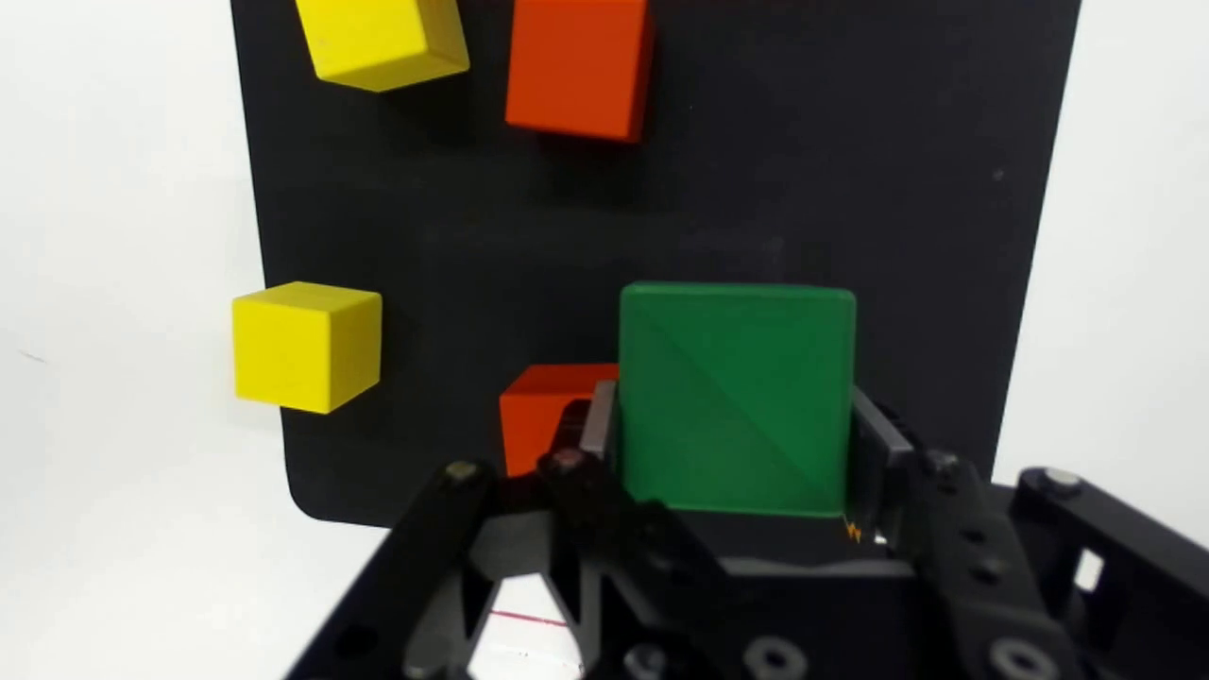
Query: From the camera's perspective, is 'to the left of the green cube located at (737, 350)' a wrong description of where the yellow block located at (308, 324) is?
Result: no
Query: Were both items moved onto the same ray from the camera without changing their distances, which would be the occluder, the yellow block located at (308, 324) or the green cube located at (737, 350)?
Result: the green cube
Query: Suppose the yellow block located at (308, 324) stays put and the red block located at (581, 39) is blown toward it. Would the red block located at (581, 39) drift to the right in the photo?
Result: no
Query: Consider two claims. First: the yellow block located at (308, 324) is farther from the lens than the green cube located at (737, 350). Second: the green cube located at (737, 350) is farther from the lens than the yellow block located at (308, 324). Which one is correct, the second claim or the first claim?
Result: the first claim
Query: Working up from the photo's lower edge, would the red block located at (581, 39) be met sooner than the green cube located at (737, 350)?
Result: no
